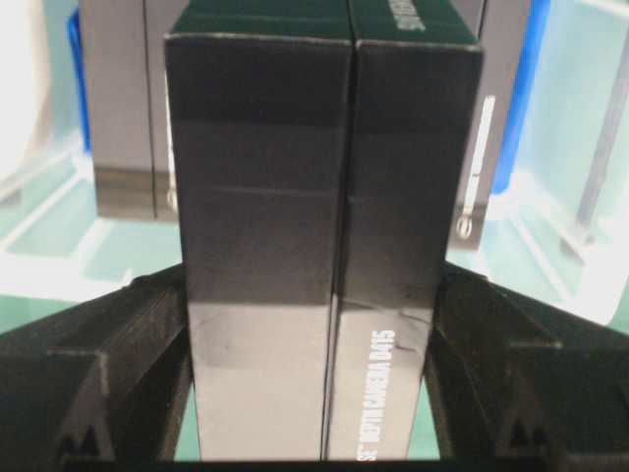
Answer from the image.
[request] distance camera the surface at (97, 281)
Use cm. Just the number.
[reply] 31.4
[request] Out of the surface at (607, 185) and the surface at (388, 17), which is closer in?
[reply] surface at (388, 17)
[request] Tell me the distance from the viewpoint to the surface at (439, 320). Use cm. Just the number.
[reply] 12.5
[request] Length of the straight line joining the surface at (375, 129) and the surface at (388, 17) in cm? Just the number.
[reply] 2.0
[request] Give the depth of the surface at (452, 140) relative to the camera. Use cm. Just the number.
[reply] 10.9
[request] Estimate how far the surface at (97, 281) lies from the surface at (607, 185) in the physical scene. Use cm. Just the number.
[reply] 24.9
